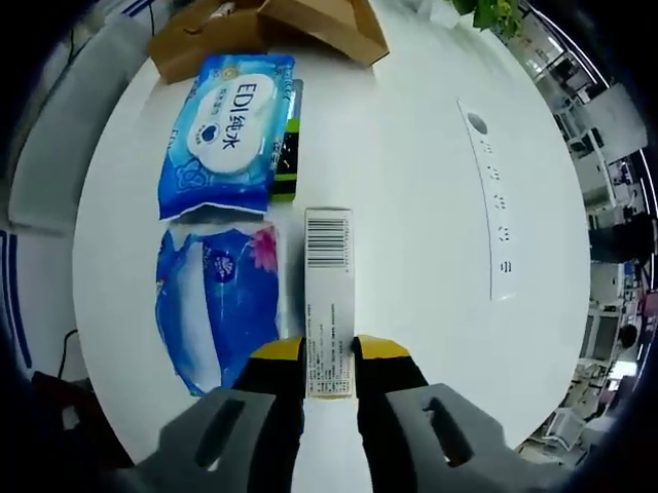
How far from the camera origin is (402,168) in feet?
0.66

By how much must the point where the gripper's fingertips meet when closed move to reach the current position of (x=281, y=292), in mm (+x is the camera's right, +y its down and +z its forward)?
(-51, -15, 45)

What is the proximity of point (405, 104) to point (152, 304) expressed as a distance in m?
0.36

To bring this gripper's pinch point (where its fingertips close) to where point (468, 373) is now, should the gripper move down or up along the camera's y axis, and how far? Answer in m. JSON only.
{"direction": "down", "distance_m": 0.099}

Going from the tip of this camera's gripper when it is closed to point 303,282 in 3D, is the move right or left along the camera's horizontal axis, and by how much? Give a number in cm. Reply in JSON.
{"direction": "left", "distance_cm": 3.3}

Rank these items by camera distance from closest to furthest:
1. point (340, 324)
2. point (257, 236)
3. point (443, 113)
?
point (340, 324), point (257, 236), point (443, 113)

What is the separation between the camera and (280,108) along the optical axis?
15.3 centimetres

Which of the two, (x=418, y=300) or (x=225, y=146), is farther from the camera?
(x=418, y=300)

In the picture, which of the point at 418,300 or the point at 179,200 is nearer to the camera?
the point at 179,200

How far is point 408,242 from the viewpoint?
0.19 meters

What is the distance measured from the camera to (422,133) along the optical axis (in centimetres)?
21.3

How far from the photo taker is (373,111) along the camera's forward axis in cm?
20.8

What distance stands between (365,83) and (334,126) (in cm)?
9.1

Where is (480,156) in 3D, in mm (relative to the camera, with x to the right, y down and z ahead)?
(203, -117, 223)

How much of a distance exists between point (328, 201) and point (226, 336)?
135 millimetres

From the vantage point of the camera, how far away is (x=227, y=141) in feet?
0.48

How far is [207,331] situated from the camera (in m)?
0.10

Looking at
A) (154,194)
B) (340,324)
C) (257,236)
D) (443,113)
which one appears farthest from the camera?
(443,113)

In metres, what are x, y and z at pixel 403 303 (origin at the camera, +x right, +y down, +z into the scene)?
(0.067, 0.055, 0.184)

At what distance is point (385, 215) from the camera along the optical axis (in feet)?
0.63

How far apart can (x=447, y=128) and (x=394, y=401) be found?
291 millimetres

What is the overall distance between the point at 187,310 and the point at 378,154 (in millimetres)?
210

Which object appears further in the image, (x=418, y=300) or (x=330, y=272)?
(x=418, y=300)

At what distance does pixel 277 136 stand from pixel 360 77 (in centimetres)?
16.3

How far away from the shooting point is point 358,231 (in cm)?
18.7

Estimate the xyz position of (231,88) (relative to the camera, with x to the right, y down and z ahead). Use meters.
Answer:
(-0.093, -0.146, 0.151)

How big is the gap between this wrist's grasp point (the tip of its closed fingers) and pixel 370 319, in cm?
5.8
